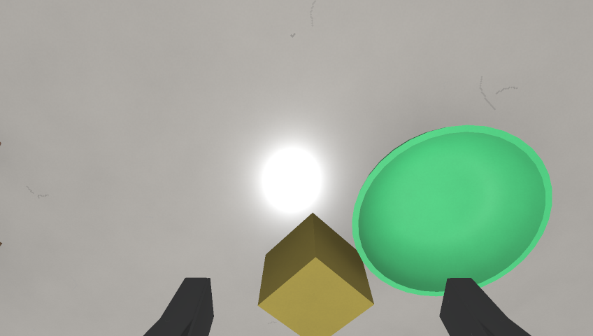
The gripper's vertical error to the surface at (201, 116), expressed in its own frame, is 4.7 cm up.
Of the block seen at (314, 281) and the bowl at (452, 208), the fingertips are closer to the block.
Along the gripper's pointing direction, the surface at (477, 52) lies ahead of the fingertips by 6.7 cm.
Relative to the jaws, the side-to-side position of the surface at (477, 52) is 7.1 cm right.
The surface at (59, 229) lies roughly 16.2 cm from the fingertips.
To bring the tool in line with the surface at (201, 116), nudge it left.
In the gripper's frame, the surface at (477, 52)'s up/down displacement from the approach line is 7.7 cm up.
